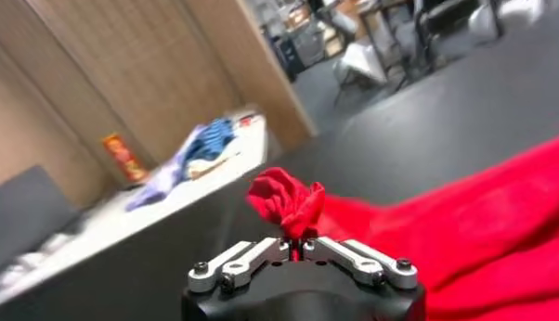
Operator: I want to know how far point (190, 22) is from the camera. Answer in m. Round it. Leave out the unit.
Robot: 1.24
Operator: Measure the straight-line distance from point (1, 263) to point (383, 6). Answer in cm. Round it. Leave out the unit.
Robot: 239
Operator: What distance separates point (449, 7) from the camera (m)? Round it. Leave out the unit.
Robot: 3.34
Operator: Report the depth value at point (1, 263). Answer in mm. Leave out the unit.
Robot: 951
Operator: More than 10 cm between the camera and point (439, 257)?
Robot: yes
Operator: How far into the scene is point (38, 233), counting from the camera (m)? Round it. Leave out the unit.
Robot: 1.06
